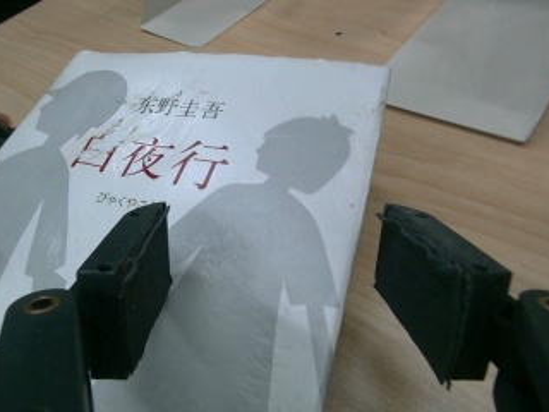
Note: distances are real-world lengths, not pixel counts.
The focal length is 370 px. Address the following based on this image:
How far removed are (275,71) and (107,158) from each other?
71 mm

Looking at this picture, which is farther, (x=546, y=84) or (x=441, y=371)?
(x=546, y=84)

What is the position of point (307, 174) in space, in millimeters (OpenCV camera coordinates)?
(9, -9, 104)

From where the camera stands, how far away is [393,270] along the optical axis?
3.65 inches

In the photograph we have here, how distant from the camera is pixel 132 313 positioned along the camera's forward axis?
65mm

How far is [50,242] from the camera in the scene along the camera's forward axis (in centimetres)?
10.1

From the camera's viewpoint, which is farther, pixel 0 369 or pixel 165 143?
pixel 165 143

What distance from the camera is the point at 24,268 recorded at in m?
0.096

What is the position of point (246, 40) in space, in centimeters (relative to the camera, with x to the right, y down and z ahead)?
(-2.2, -12.6, 28.3)

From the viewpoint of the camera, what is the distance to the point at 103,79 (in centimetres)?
16.1

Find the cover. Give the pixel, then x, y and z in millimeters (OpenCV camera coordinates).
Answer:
(241, 198), at (-9, -2, 103)

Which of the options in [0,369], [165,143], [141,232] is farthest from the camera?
[165,143]

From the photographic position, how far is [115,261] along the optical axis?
2.50 inches

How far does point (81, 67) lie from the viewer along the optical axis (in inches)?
6.64

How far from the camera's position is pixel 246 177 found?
0.108 meters

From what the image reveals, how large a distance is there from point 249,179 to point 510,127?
0.457 feet

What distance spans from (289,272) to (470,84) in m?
0.171

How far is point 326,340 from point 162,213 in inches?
1.80
